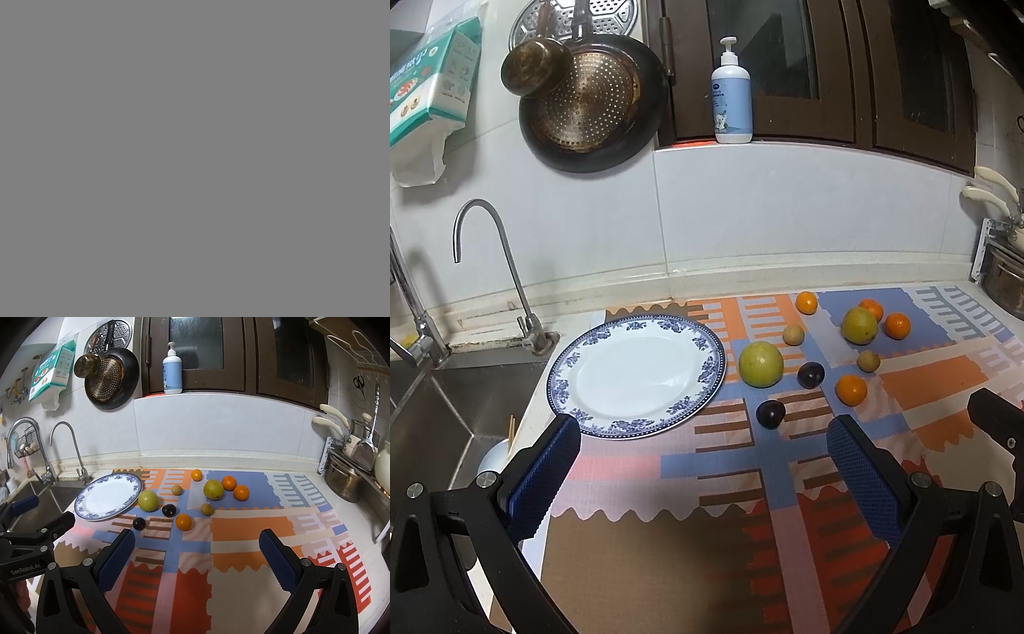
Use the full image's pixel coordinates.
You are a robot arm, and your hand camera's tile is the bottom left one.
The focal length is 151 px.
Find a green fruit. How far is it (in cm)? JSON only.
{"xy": [148, 501], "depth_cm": 31.4}
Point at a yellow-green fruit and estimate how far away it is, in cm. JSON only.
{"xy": [213, 490], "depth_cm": 34.3}
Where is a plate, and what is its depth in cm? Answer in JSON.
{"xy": [108, 497], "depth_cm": 37.2}
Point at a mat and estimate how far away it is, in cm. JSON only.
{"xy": [244, 531], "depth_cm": 27.9}
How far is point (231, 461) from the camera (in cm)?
49.7
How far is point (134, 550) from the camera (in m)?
0.240
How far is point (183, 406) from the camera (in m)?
0.418
